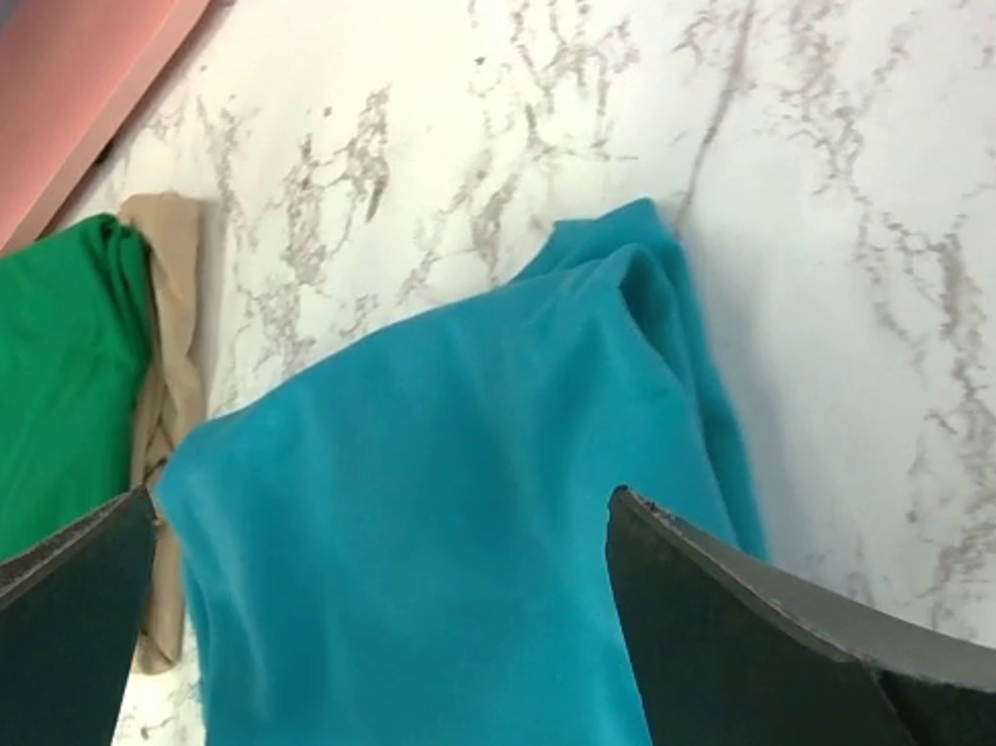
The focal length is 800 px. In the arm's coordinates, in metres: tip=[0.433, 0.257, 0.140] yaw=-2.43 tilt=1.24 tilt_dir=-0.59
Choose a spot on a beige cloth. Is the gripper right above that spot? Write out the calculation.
Beige cloth: at (172, 405)
Spot straight below the gripper: (637, 556)
Gap right in the picture ≈ -0.222 m
Gap up in the picture ≈ 0.087 m
Picture right, in the arm's axes = (cos(yaw), sin(yaw)) = (cos(-2.43), sin(-2.43)) = (-0.757, -0.653)
Picture up, in the arm's axes = (-sin(yaw), cos(yaw)) = (0.653, -0.757)
Move = gap right × picture right + gap up × picture up = -0.222 × (-0.757, -0.653) + 0.087 × (0.653, -0.757) = (0.225, 0.079) m
New position = tip + move = (0.433, 0.257) + (0.225, 0.079) = (0.658, 0.336) m
Distance to move = √(0.225² + 0.079²) = 0.238 m
Lined up (within 0.02 m)? 0.238 ≥ 0.02, so no
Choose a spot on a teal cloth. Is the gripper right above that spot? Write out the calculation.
Teal cloth: at (422, 702)
Spot straight below the gripper: (637, 556)
Gap right in the picture ≈ -0.063 m
Gap up in the picture ≈ -0.042 m
Picture right, in the arm's axes = (cos(yaw), sin(yaw)) = (cos(-2.43), sin(-2.43)) = (-0.757, -0.653)
Picture up, in the arm's axes = (-sin(yaw), cos(yaw)) = (0.653, -0.757)
Move = gap right × picture right + gap up × picture up = -0.063 × (-0.757, -0.653) + (-0.042) × (0.653, -0.757) = (0.020, 0.073) m
New position = tip + move = (0.433, 0.257) + (0.020, 0.073) = (0.453, 0.330) m
Distance to move = √(0.020² + 0.073²) = 0.076 m
Lined up (within 0.02 m)? 0.076 ≥ 0.02, so no
